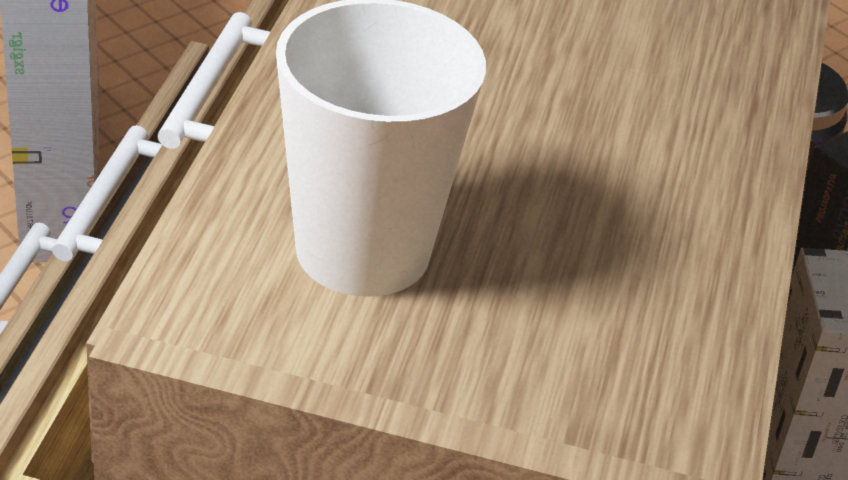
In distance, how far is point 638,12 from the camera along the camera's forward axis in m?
0.82

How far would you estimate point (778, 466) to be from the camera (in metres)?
1.02

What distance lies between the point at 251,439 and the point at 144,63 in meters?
0.79

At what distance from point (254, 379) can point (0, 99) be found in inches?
30.16

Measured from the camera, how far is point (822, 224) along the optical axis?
1.07 metres

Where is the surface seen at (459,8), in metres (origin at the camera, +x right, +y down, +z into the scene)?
(0.017, -0.108, 0.811)

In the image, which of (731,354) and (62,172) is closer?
(731,354)

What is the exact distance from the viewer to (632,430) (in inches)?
24.33

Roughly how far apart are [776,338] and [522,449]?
0.12 metres

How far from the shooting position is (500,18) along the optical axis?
80.8 cm

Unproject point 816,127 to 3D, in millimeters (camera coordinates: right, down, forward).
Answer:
(261, -75, 1157)

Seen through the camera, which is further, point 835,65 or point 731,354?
point 835,65

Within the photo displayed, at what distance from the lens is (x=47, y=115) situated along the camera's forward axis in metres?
1.11

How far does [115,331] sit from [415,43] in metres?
0.15

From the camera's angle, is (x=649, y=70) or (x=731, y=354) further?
(x=649, y=70)

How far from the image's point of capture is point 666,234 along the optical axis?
70.1cm

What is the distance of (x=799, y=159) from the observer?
74.8 cm

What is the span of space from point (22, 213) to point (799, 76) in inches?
22.57

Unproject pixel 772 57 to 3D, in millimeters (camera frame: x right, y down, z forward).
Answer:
(161, -85, 805)

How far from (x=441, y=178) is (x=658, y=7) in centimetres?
24.5

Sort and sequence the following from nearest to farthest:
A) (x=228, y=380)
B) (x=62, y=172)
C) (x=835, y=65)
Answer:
(x=228, y=380)
(x=62, y=172)
(x=835, y=65)

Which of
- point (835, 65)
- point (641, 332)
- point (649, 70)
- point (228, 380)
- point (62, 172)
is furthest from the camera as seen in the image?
point (835, 65)

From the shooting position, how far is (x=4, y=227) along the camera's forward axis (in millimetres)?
1213
